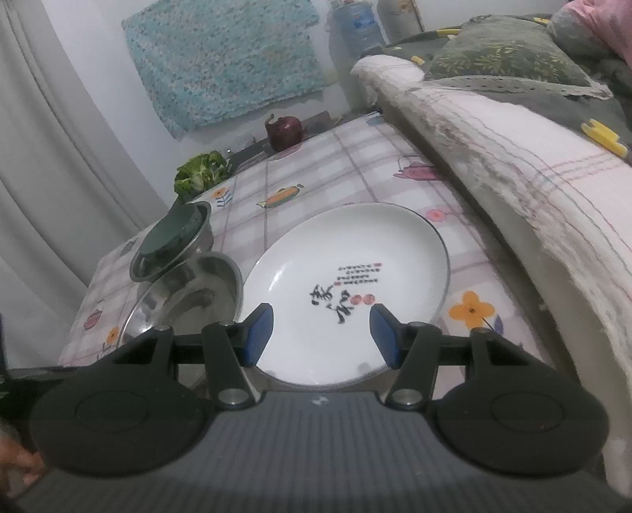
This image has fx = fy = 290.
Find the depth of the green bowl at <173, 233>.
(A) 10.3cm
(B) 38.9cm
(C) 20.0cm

B

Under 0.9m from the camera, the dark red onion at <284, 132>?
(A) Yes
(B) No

A

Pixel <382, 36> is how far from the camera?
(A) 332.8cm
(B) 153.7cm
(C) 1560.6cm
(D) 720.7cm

B

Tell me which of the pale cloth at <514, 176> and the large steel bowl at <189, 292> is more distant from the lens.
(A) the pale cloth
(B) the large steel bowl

B

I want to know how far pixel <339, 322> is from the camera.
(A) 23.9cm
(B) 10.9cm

A

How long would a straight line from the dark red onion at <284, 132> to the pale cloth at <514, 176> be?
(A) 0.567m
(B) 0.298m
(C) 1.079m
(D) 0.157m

A

